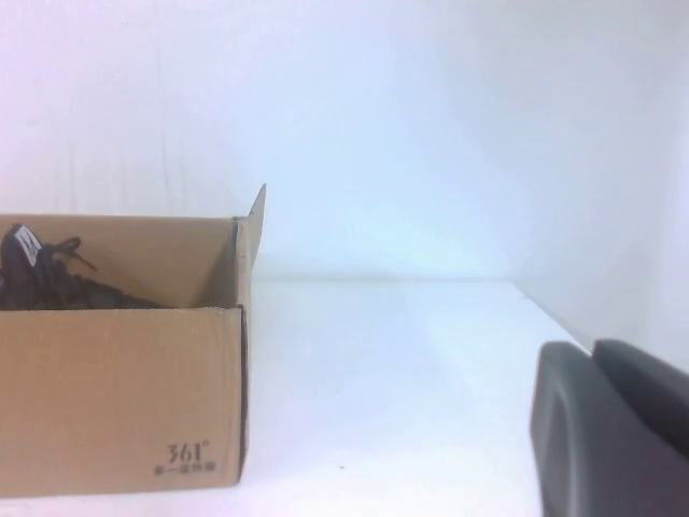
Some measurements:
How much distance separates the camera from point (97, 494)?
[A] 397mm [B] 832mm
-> [A] 397mm
